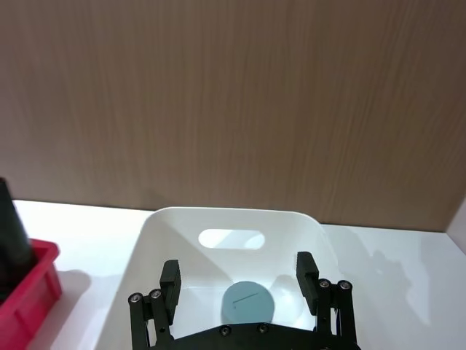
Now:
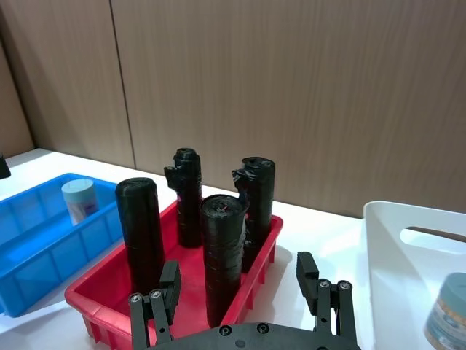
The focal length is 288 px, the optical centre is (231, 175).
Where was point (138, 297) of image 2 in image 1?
on the gripper
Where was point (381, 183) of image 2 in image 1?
[200, 174]
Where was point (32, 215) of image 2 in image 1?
out of view
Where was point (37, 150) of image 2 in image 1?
out of view
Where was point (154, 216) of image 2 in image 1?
out of view
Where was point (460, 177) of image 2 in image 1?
[270, 162]
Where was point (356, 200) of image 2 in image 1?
[180, 193]
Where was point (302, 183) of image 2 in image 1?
[120, 181]
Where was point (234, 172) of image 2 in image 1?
out of view
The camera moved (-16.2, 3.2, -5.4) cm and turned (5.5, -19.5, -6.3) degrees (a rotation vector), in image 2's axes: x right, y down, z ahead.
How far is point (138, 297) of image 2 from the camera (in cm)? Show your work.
Same point in image 1: it moves with the camera, so can't triangulate
Estimated depth ≈ 13.5 cm
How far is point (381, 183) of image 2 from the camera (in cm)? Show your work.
Same point in image 1: (200, 174)
Lens distortion: small
Without the rotation = (200, 174) rotated by (-5.5, 19.5, 6.3) degrees = (298, 204)
Shift in x = 298 − 381 = -83 px
Pixels from centre = 298 − 231 = 67 px
Depth = (focal length × move right − pixels from centre × move ahead) ÷ shift = (288 × (-16.2) − 67 × (-5.4)) ÷ (-83) = (-4665.6 − (-361.8)) ÷ (-83) = -4303.8 ÷ (-83) = 51.9 cm
